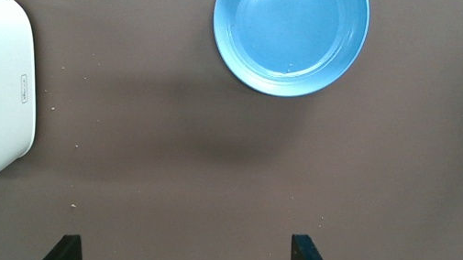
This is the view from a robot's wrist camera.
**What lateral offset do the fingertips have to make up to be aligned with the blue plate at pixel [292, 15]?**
11.7 cm right

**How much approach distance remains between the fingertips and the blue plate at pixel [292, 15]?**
31.9 cm

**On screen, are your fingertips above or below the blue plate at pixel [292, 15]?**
below

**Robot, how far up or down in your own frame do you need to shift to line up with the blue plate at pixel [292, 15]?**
15.8 cm up

